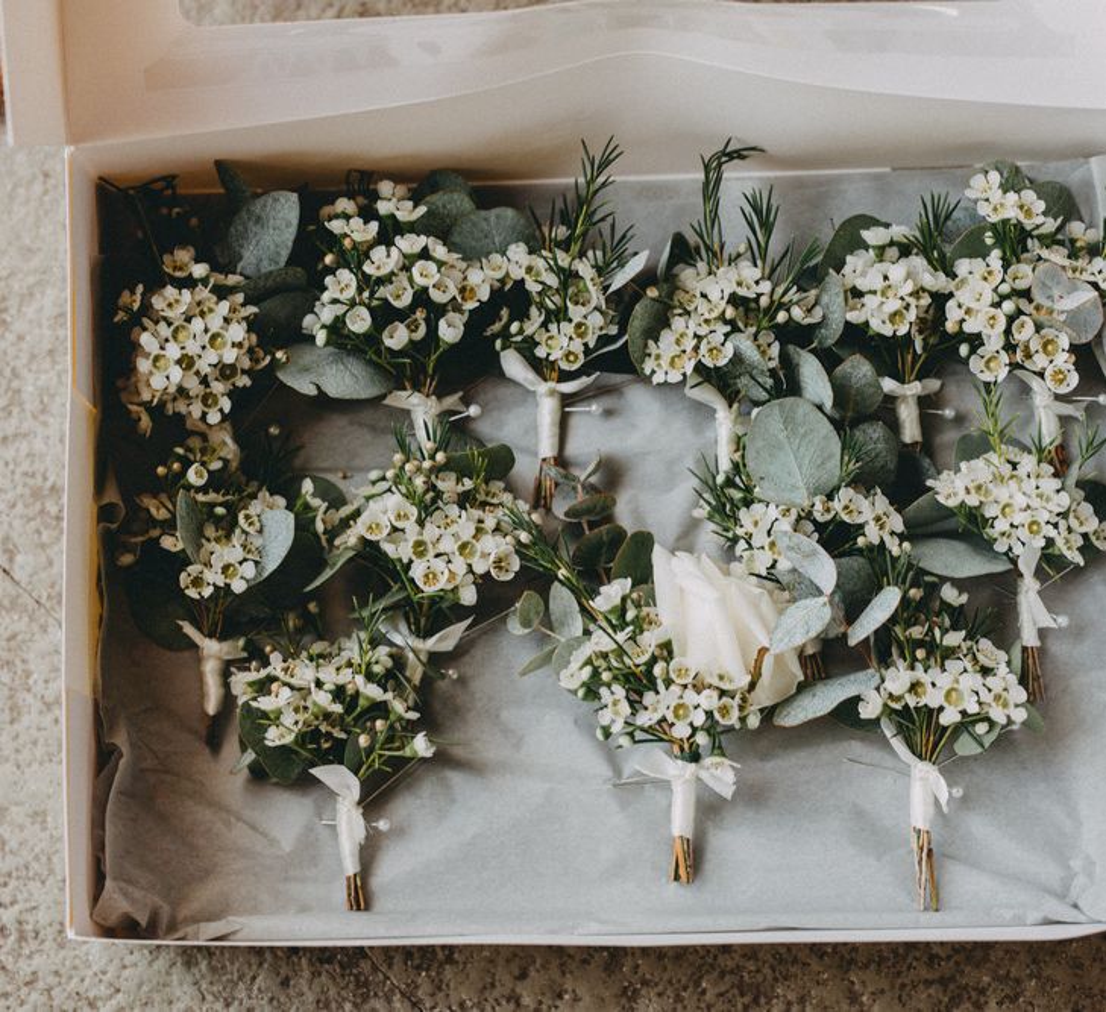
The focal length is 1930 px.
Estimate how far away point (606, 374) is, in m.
0.692
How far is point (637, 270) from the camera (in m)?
0.671
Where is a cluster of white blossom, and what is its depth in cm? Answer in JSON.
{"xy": [651, 678], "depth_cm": 63.6}
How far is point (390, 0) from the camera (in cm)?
71.9
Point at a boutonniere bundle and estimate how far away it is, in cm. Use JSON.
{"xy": [656, 653], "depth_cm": 63.4}
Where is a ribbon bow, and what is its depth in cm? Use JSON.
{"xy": [920, 780], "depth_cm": 64.7}
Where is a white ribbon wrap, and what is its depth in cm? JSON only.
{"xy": [346, 814], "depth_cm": 64.8}
